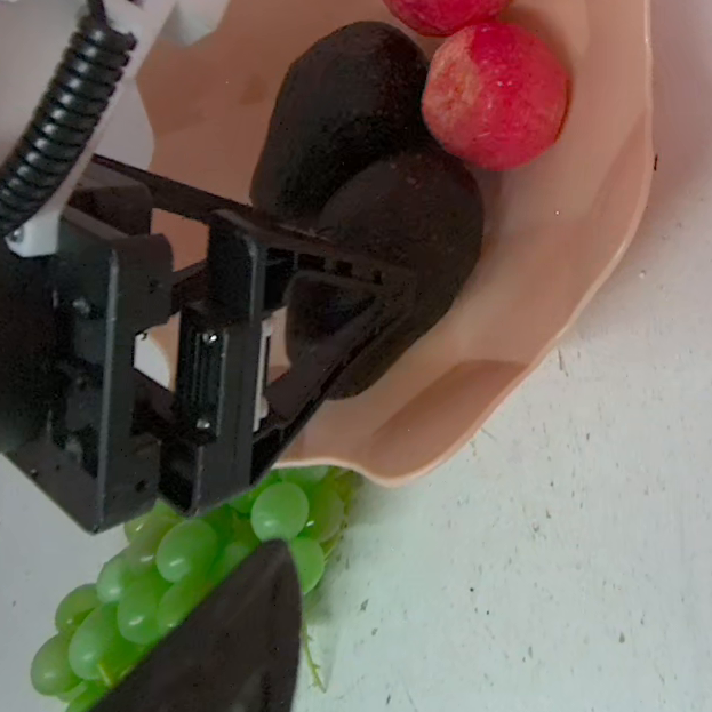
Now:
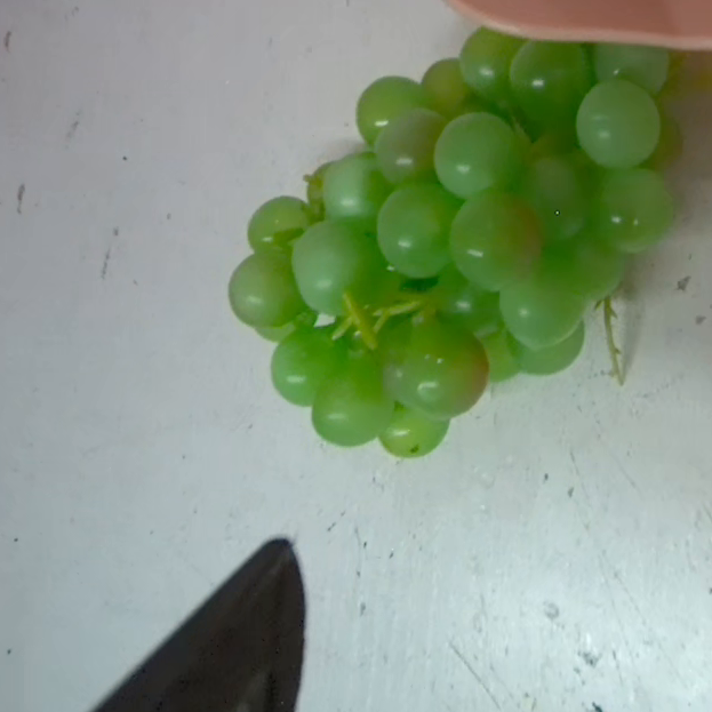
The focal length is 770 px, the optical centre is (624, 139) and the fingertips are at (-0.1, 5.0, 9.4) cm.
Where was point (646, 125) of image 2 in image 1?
[299, 510]
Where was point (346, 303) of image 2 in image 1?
[100, 669]
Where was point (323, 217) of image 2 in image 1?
[96, 606]
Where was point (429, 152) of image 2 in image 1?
[154, 555]
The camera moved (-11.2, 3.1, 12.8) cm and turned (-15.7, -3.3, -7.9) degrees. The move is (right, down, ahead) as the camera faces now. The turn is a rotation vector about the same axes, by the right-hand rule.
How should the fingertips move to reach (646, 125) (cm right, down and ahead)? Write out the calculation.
Same point in image 1: (299, 510)
Lens distortion: small
Without the rotation = (299, 510) rotated by (15.7, 3.3, 7.9) degrees = (344, 231)
Disparity in x = 344 − 646 = -302 px
Pixels from centre = 344 − 624 = -280 px
Depth = (focal length × move right − pixels from centre × move ahead) / disparity = (770 × (-11.2) − (-280) × 12.8) / (-302) = (-8624 − (-3584)) / (-302) = -5040 / (-302) = 16.7 cm
Right of the camera = (x − centre x) × depth / focal length = (646 − 624) × 16.7 / 770 = 0.5 cm
Down from the camera = (y − centre y) × depth / focal length = (125 − 139) × 16.7 / 770 = -0.3 cm
From the fingertips = (right, down, depth) − fingertips = (0.5, -0.3, 16.7) − (-0.1, 5.0, 9.4) = (0.6, -5.3, 7.3) cm
Would the fingertips close on that exact spot? no
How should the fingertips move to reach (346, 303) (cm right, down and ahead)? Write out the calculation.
Same point in image 1: (100, 669)
Lens distortion: small
Without the rotation = (100, 669) rotated by (15.7, 3.3, 7.9) degrees = (175, 331)
Disparity in x = 175 − 346 = -171 px
Pixels from centre = 175 − 624 = -449 px
Depth = (focal length × move right − pixels from centre × move ahead) / disparity = (770 × (-11.2) − (-449) × 12.8) / (-171) = (-8624 − (-5747.2)) / (-171) = -2876.8 / (-171) = 16.8 cm
Right of the camera ≈ -6.0 cm
Down from the camera ≈ 3.3 cm
From the fingertips = (right, down, depth) − fingertips = (-6.0, 3.3, 16.8) − (-0.1, 5.0, 9.4) = (-5.9, -1.7, 7.4) cm
Would the fingertips close on that exact spot? no
